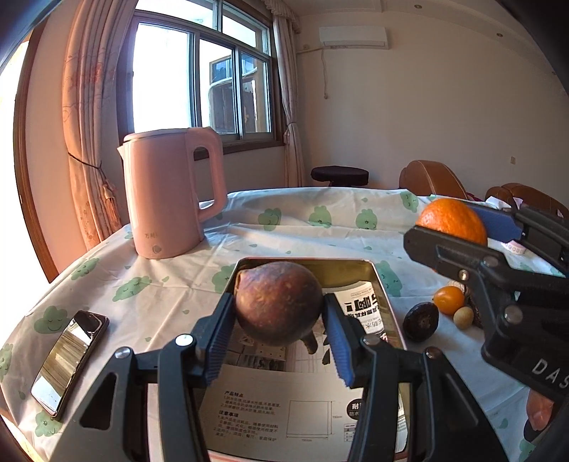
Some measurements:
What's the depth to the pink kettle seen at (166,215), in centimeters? 32.0 cm.
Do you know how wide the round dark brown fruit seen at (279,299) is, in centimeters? 4.4 cm.
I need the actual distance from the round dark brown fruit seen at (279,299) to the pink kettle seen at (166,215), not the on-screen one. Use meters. 0.295 m.
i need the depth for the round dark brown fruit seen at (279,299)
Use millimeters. 98 mm.
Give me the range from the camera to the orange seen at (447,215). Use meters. 0.081 m.
